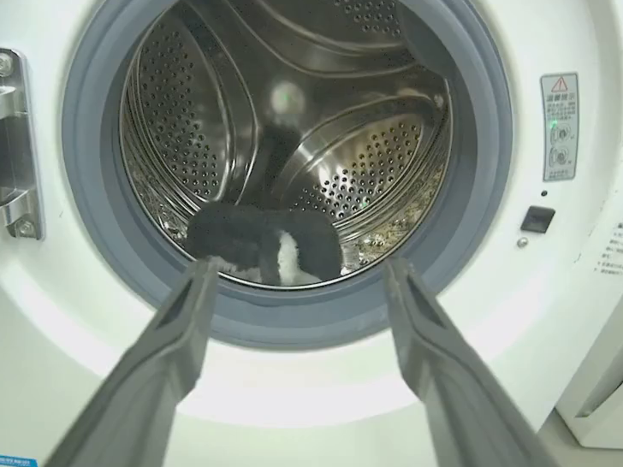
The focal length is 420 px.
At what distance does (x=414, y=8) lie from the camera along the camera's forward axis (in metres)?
0.277

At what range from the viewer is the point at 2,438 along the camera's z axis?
0.414m

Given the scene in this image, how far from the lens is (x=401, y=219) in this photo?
430mm

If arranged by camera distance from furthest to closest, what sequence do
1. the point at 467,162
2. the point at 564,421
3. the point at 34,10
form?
the point at 564,421 > the point at 467,162 > the point at 34,10

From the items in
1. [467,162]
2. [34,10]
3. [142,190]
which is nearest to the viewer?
[34,10]

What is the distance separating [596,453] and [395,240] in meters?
0.677

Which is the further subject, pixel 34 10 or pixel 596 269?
pixel 596 269

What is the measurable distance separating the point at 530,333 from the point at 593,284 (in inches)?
2.69

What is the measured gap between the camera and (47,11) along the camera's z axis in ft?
0.887

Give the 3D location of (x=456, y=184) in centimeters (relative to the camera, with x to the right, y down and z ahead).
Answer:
(12.2, -4.1, 35.7)

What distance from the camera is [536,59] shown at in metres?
0.294

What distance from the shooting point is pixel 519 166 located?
0.330 meters

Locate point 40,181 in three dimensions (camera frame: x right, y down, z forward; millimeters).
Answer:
(-209, -40, 318)

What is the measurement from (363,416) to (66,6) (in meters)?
0.421

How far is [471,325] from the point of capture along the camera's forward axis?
1.292 ft

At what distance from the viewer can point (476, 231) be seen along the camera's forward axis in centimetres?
34.9

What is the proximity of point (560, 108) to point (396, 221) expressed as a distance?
0.589 feet

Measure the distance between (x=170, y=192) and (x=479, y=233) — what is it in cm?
33.0

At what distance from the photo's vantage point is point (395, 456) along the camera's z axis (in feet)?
1.467

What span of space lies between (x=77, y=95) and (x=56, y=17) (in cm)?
5.0

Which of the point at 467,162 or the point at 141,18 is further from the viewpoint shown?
the point at 467,162

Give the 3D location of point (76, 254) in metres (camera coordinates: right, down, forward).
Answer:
(-0.198, 0.018, 0.347)
